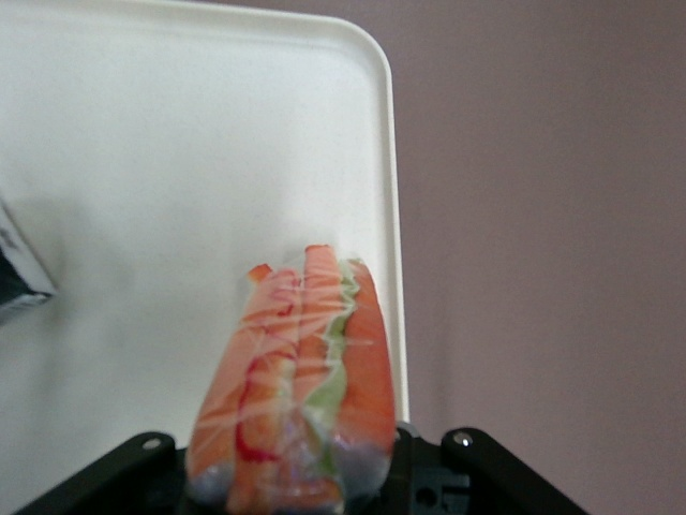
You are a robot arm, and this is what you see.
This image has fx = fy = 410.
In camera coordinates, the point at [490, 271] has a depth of 24.8cm.
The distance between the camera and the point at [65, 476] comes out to 18.8cm.
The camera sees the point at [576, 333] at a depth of 25.4cm.
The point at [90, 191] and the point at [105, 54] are 7.7cm apart.
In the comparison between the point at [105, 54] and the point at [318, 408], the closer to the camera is the point at [318, 408].
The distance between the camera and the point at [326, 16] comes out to 25.2cm.
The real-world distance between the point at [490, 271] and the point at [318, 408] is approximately 18.9cm.
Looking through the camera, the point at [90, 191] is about 20.8cm away.
